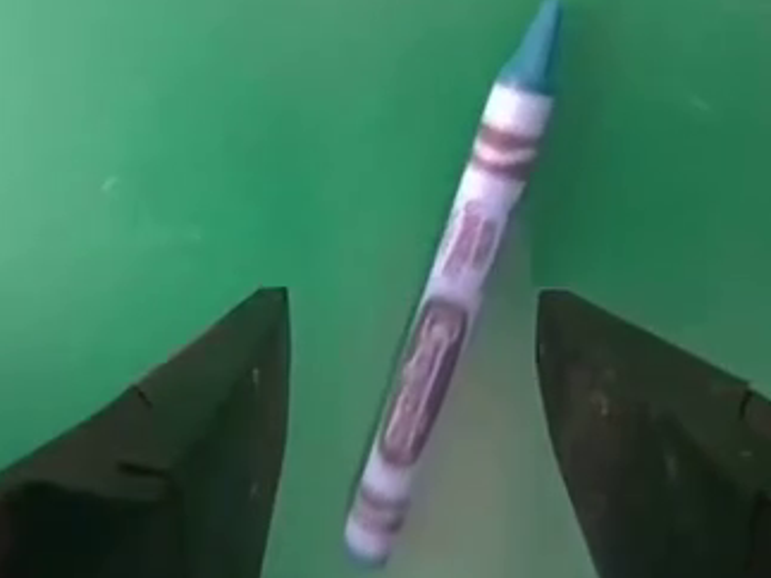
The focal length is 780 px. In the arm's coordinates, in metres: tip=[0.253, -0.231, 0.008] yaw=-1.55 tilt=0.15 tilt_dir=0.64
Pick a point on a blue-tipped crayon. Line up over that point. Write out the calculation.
Blue-tipped crayon: at (447, 290)
Spot straight below the gripper: (417, 315)
Error right in the image ≈ 0.004 m
Error up in the image ≈ 0.004 m
Image right, in the arm's axes = (cos(yaw), sin(yaw)) = (cos(-1.55), sin(-1.55)) = (0.021, -1.000)
Image up, in the arm's axes = (-sin(yaw), cos(yaw)) = (1.000, 0.021)
Move = error right · image right + error up · image up = 0.004 · (0.021, -1.000) + 0.004 · (1.000, 0.021) = (0.004, -0.004) m
New position = tip + move = (0.253, -0.231) + (0.004, -0.004) = (0.257, -0.235) m
Length of the move = √(0.004² + (-0.004)²) = 0.006 m
Lined up to begin with (within 0.02 m)? 0.006 < 0.02, so yes
